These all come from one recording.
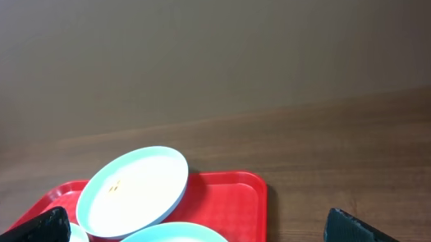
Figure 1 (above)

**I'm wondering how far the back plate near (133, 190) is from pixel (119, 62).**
13.1 in

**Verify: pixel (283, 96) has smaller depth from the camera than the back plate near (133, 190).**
No

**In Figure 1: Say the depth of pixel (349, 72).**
21.3 in

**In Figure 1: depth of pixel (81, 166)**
23.0 in

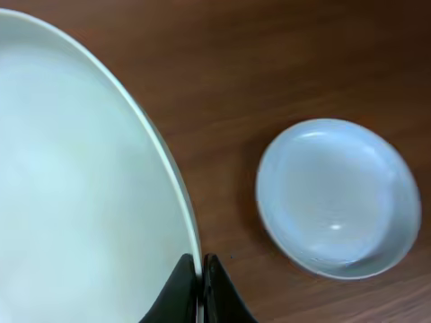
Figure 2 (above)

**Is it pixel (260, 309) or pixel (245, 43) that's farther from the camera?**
Pixel (245, 43)

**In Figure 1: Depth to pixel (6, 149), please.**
32.3 in

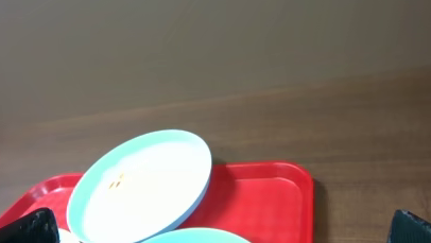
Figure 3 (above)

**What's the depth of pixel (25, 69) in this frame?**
29.7 in

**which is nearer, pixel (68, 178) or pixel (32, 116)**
Pixel (68, 178)

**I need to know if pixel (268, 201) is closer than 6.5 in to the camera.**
No

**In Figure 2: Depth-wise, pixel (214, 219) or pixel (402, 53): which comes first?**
Pixel (214, 219)

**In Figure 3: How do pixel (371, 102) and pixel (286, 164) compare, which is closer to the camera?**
Pixel (286, 164)

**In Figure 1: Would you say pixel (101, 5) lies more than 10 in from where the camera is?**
Yes

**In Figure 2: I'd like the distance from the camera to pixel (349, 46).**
17.2 in

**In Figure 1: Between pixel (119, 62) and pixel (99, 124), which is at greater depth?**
Pixel (99, 124)

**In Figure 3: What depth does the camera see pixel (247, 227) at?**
13.9 in

